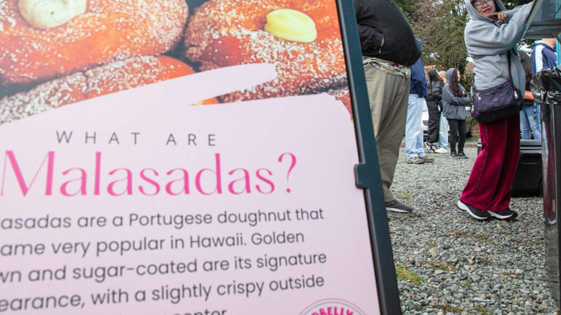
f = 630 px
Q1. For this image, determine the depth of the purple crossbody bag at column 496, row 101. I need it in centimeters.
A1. 433.9

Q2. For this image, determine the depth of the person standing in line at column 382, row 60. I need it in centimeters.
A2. 420.6

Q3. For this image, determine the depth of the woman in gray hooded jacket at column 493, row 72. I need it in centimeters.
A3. 444.5

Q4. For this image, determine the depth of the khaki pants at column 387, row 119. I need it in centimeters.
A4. 434.1

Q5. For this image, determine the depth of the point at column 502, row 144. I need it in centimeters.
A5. 443.8

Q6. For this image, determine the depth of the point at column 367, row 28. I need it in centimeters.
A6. 415.4

